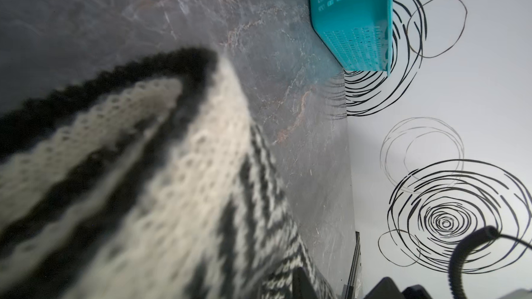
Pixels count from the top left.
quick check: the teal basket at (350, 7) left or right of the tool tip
right
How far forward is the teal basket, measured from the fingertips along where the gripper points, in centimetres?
24.8
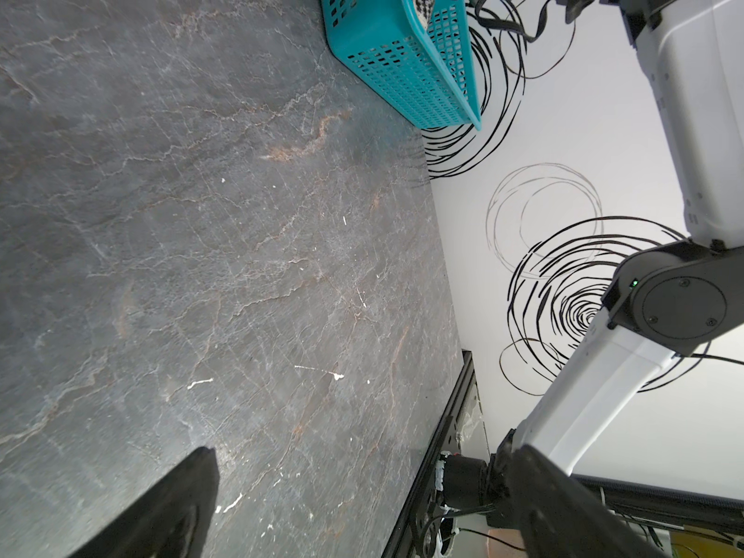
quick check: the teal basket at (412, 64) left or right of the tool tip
right
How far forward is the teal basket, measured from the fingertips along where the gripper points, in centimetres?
34.5
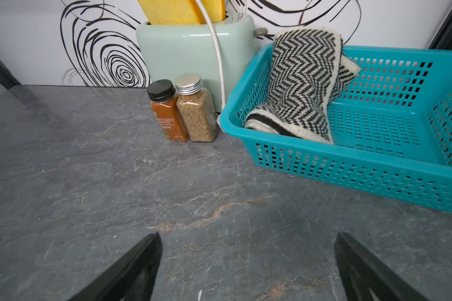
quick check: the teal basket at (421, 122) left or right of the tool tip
right
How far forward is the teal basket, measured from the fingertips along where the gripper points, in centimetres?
25.8
